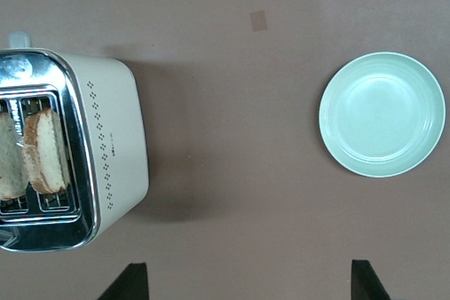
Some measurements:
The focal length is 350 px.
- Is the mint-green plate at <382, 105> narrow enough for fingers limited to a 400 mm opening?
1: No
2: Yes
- 2
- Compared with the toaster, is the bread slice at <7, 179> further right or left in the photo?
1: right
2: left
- 2
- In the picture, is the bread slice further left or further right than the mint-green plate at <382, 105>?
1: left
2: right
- 1
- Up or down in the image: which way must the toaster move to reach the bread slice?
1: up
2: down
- 2
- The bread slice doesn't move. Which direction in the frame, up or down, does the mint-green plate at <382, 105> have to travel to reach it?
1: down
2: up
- 1
